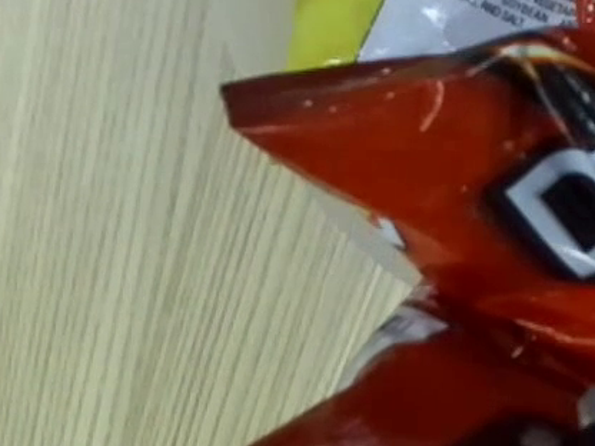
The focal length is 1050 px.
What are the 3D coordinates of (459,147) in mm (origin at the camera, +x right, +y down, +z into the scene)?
(23, -11, 145)

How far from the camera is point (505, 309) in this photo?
0.490ft

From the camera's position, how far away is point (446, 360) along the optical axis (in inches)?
6.14

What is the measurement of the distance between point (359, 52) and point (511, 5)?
0.034 m

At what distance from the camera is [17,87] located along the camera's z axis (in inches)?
13.63

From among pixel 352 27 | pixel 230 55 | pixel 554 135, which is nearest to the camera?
pixel 554 135

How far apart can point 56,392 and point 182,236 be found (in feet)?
0.270

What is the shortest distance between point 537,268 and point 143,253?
22.7cm

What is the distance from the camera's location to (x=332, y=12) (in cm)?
23.2

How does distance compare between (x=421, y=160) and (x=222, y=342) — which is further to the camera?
(x=222, y=342)

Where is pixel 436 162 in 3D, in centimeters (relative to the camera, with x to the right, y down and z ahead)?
(1.9, -0.9, 14.6)

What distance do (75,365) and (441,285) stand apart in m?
0.253

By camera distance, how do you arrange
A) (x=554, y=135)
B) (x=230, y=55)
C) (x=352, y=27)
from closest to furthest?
(x=554, y=135) < (x=352, y=27) < (x=230, y=55)

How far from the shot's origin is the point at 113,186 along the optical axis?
35.0 cm

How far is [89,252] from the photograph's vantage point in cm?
36.2

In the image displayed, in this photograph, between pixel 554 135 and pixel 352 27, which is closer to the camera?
pixel 554 135

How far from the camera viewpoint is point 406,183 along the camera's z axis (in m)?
0.147

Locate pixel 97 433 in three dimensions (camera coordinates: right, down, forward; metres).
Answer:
(-0.069, 0.075, 0.390)

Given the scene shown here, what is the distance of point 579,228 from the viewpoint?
0.141 metres

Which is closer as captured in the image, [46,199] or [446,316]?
[446,316]

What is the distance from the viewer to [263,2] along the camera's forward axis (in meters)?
0.312

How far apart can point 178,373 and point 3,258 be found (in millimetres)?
68

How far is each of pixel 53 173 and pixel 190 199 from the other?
0.148ft
